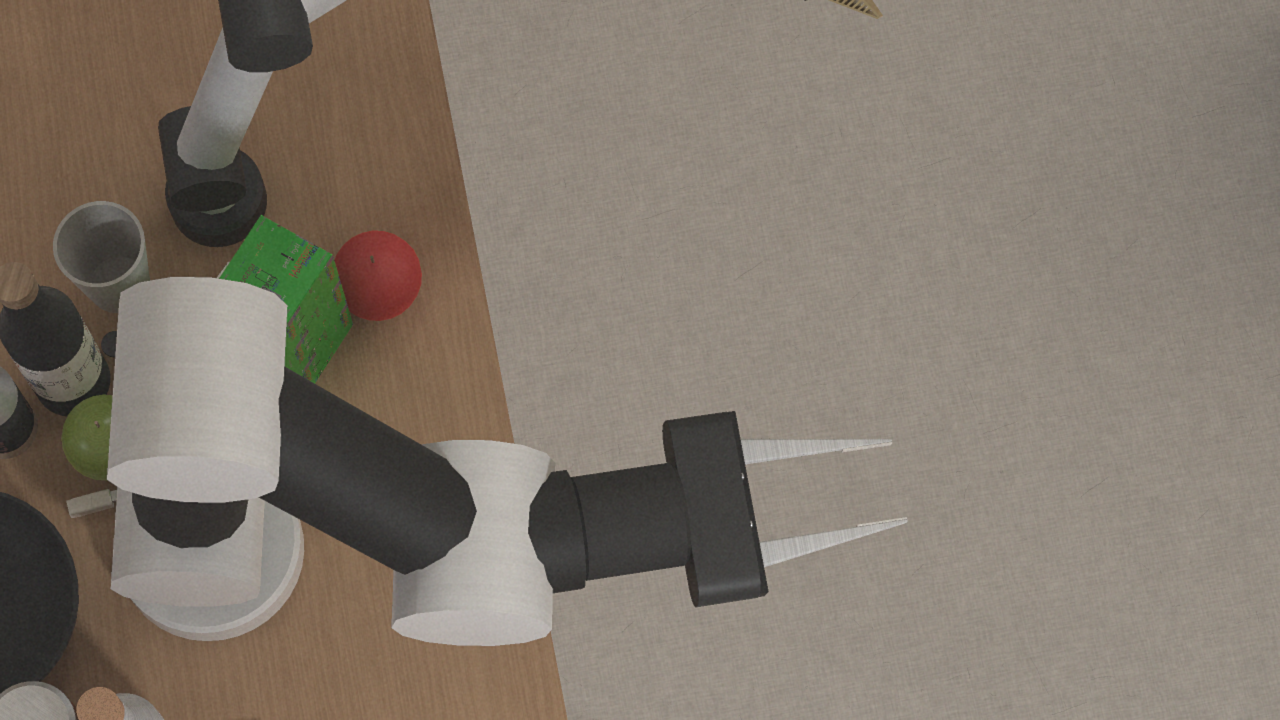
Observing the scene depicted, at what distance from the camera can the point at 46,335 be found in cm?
218.5

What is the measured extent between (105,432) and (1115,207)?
1475mm

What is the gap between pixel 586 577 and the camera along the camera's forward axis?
6.698ft

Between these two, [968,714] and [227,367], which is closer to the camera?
[227,367]

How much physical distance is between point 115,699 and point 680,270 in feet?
4.668

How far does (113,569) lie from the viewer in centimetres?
215.1

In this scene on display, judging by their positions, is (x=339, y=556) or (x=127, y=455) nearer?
(x=127, y=455)

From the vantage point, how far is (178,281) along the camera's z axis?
1876 mm

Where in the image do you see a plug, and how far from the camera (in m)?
[91, 503], 2.301 m

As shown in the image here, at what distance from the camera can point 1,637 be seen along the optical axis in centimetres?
227.7

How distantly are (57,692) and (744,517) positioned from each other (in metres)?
0.517

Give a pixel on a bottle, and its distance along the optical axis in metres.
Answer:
(49,341), 2.191 metres

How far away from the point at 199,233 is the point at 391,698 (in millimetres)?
400

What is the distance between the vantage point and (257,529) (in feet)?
7.127

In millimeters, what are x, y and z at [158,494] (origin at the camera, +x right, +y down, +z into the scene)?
(-311, 87, 1924)

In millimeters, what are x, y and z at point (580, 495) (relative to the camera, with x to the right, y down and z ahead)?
(-40, 92, 2027)

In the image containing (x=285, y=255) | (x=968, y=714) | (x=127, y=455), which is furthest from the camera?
(x=968, y=714)

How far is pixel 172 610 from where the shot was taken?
2251mm

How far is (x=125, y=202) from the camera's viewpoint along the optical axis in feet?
7.845
